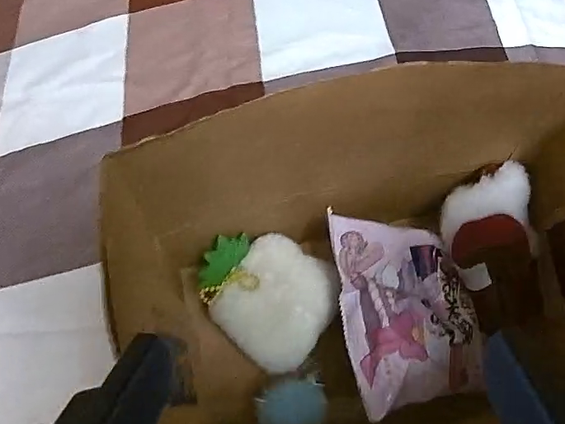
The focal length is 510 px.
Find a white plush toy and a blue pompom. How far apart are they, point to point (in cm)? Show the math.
White plush toy: pixel (270, 297), depth ≈ 28.0 cm
Blue pompom: pixel (289, 408), depth ≈ 27.3 cm
Difference in the image plane ≈ 6.5 cm
Depth difference = 28.0 - 27.3 = 0.7 cm
Distance = √(difference in the image plane² + depth difference²) = √(6.5² + 0.7²) = 6.5 cm
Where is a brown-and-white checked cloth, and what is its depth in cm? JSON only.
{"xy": [42, 69], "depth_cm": 35.3}
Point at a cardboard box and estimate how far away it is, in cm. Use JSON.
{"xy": [381, 144], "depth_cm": 23.6}
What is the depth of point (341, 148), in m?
0.228
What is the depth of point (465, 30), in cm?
41.9
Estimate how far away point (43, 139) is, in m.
0.332
